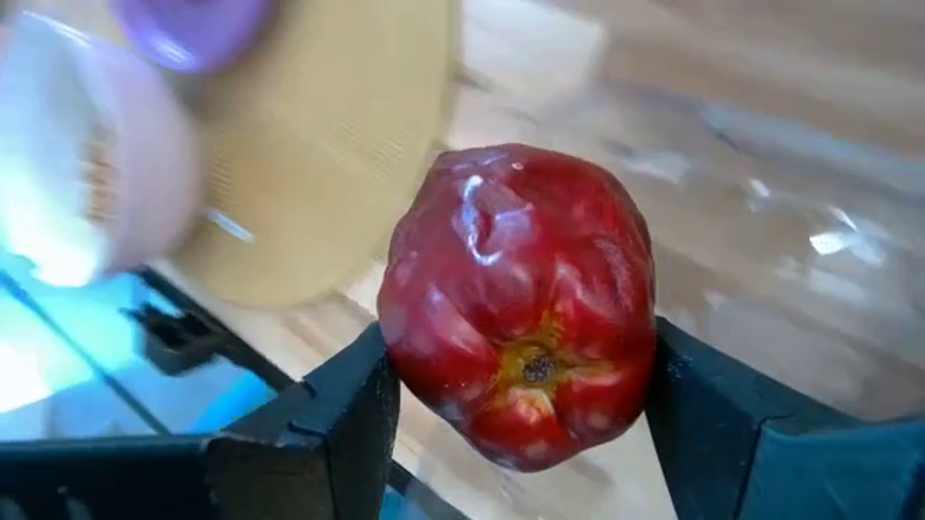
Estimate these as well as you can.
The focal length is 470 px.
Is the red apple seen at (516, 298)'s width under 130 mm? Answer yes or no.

Yes.

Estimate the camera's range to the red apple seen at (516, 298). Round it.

About 8 cm.

